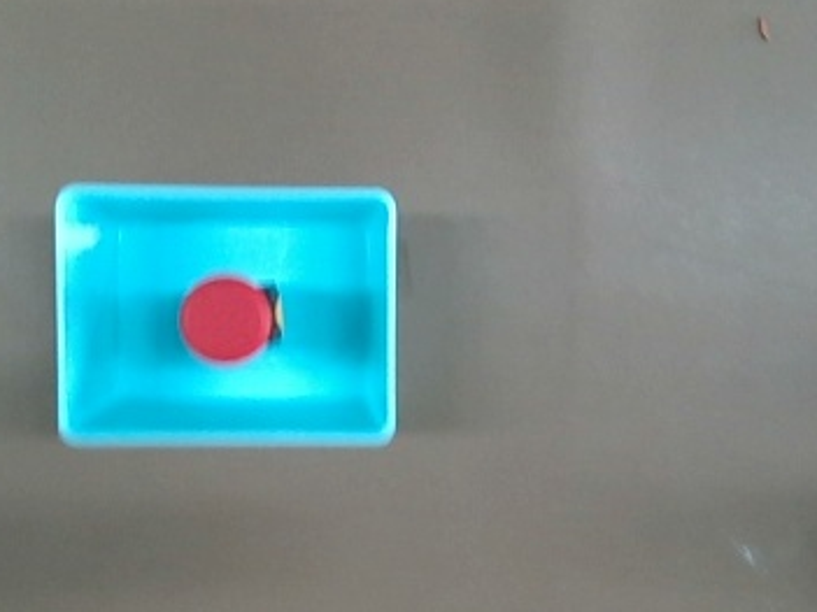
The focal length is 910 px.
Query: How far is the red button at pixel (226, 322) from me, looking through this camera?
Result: The camera is 37.6cm from the red button at pixel (226, 322).
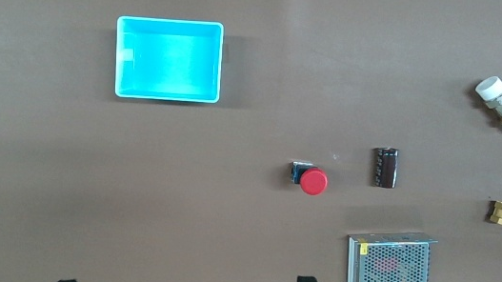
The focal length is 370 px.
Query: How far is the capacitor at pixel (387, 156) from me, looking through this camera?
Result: The camera is 57.2cm from the capacitor at pixel (387, 156).
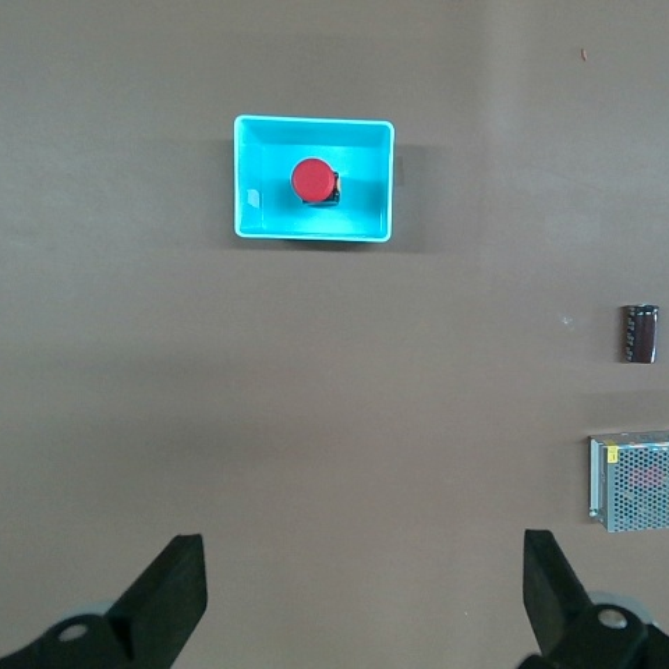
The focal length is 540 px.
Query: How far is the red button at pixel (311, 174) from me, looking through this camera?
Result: The camera is 48.3cm from the red button at pixel (311, 174).
